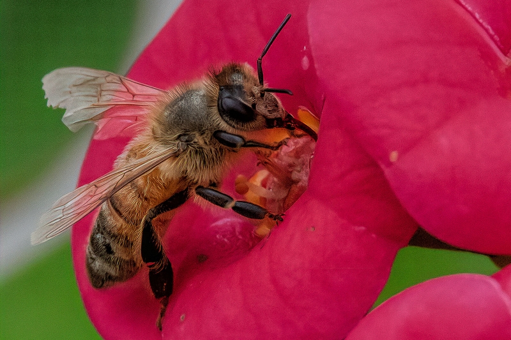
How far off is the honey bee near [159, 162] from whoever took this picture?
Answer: Roughly 4.4 centimeters.
